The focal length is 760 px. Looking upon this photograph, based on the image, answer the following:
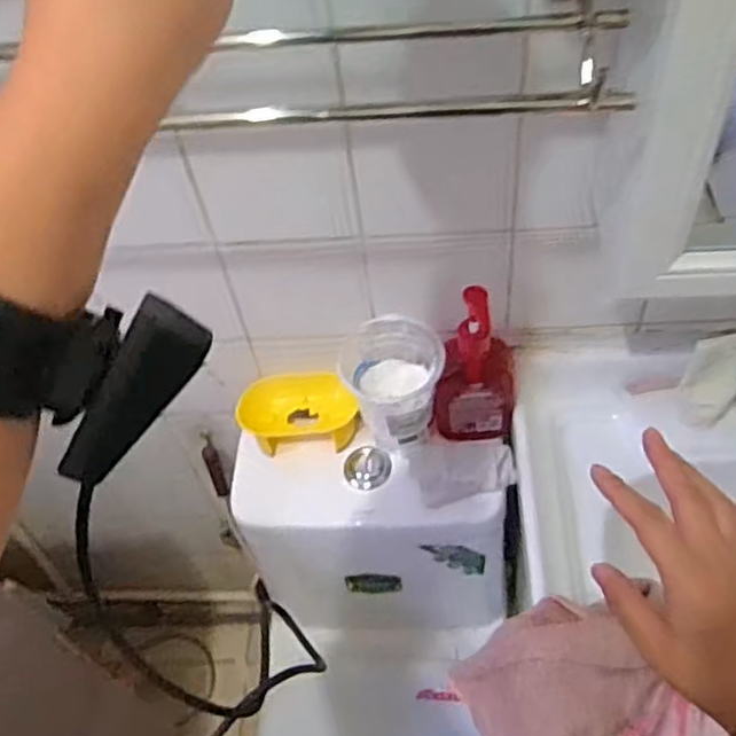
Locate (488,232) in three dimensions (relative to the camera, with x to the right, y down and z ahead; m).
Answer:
(0.125, -0.140, 0.788)

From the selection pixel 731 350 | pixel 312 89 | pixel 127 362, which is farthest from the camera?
pixel 731 350

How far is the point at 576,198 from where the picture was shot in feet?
2.411

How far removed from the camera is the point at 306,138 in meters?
0.711

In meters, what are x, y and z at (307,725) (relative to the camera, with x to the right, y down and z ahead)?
(-0.084, 0.499, 1.064)

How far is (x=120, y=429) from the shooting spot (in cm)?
28.0

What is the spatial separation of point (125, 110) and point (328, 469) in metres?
0.767

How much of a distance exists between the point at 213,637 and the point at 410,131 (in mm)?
1246

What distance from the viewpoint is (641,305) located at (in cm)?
88.7

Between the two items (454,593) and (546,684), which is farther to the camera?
(454,593)

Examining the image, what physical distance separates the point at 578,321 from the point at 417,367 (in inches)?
7.93

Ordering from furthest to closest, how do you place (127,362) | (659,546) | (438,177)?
1. (438,177)
2. (659,546)
3. (127,362)

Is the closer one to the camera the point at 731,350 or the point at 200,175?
the point at 200,175

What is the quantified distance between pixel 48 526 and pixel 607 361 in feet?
3.645

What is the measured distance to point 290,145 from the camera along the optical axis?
72.0cm

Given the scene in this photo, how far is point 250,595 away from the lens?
61.40 inches

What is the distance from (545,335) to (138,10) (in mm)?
753

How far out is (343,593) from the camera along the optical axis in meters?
1.099

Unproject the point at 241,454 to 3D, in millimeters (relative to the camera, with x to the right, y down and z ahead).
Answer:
(-164, 112, 994)

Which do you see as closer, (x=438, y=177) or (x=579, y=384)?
(x=438, y=177)

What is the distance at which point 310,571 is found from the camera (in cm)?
110.8

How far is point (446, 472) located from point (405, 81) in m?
0.458

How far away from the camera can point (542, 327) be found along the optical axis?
0.916 meters
